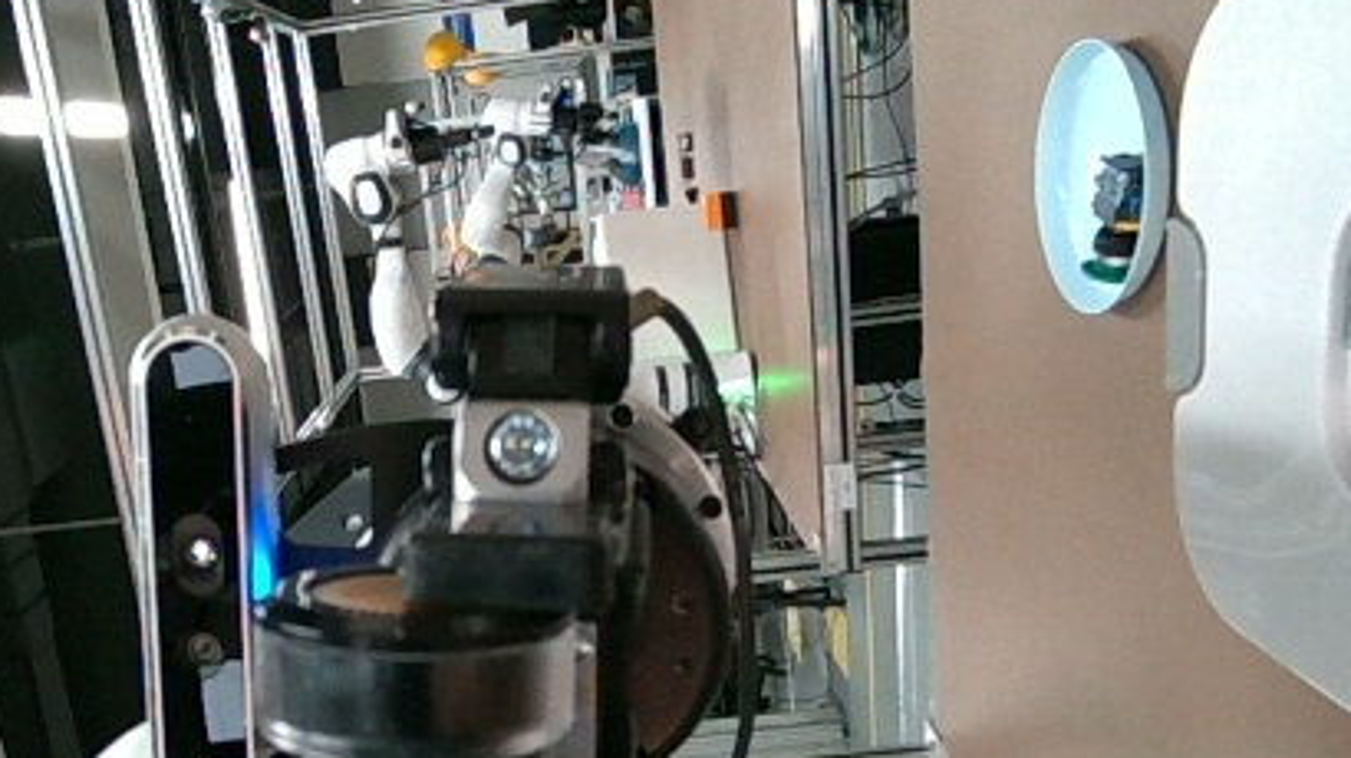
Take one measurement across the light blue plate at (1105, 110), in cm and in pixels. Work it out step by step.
Physical size ~ 17.9 cm
Edges: (1103, 41), (1103, 311)
Size in pixels = 311 - 41 = 270 px
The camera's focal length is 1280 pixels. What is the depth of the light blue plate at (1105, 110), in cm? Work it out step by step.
Depth = focal length * physical size / size in pixels = 1280 * 17.9 / 270 = 84.9 cm
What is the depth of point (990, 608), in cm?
128.6
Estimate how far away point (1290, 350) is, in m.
0.406
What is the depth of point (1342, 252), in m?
0.375
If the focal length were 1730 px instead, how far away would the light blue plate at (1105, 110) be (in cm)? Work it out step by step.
Depth = focal length * physical size / size in pixels = 1730 * 17.9 / 270 = 114.7 cm
